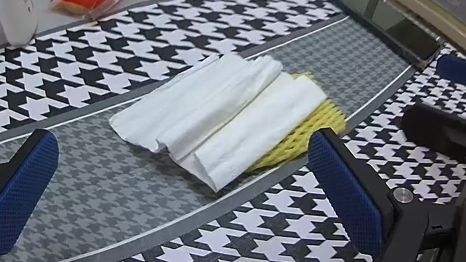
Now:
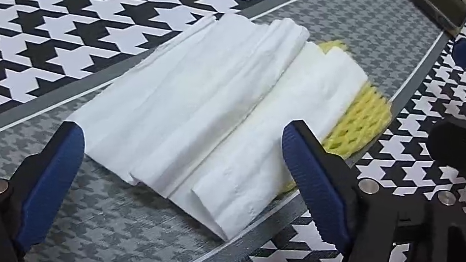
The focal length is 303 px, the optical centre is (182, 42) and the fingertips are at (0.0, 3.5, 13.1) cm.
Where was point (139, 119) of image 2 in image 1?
[161, 118]
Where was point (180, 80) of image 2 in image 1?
[190, 94]
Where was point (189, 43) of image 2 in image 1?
[198, 73]
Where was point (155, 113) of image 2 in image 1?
[172, 114]
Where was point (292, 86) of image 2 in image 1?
[267, 99]
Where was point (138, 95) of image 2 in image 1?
[162, 104]
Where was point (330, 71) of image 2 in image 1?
[296, 91]
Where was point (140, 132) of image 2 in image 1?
[161, 125]
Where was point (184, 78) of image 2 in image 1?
[193, 94]
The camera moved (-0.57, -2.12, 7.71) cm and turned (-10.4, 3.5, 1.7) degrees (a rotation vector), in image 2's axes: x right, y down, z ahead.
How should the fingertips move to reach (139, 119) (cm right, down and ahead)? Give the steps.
Match in image 1: (161, 118)
Lens distortion: small
Without the rotation = (161, 118) rotated by (10.4, -3.5, -1.7) degrees = (145, 63)
Shift in y = 63 − 119 = -56 px
Pixels from centre = 63 − 42 = 21 px
Depth = (focal length × move down − pixels from centre × move ahead) / shift = (303 × (-2.12) − 21 × 7.71) / (-56) = (-642.36 − 161.91) / (-56) = -804.27 / (-56) = 14.4 cm
Right of the camera ≈ -2.1 cm
Down from the camera ≈ 3.8 cm
Offset = (right, down, depth) − fingertips = (-2.1, 3.8, 14.4) − (0.0, 3.5, 13.1) = (-2.1, 0.3, 1.3) cm
If I closed now, would that point be between the fingertips? maybe
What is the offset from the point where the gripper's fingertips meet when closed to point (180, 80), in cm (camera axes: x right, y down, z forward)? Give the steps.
Match in image 1: (190, 94)
Lens distortion: small
Without the rotation = (190, 94) rotated by (10.4, -3.5, -1.7) degrees = (172, 39)
Shift in y = 39 − 80 = -41 px
Pixels from centre = 39 − 42 = -3 px
Depth = (focal length × move down − pixels from centre × move ahead) / shift = (303 × (-2.12) − (-3) × 7.71) / (-41) = (-642.36 − (-23.13)) / (-41) = -619.23 / (-41) = 15.1 cm
Right of the camera = (x − centre x) × depth / focal length = (180 − 182) × 15.1 / 303 = -0.1 cm
Down from the camera = (y − centre y) × depth / focal length = (80 − 42) × 15.1 / 303 = 1.9 cm
Offset = (right, down, depth) − fingertips = (-0.1, 1.9, 15.1) − (0.0, 3.5, 13.1) = (-0.1, -1.6, 2.0) cm
If I closed now, would that point be between the fingertips? no
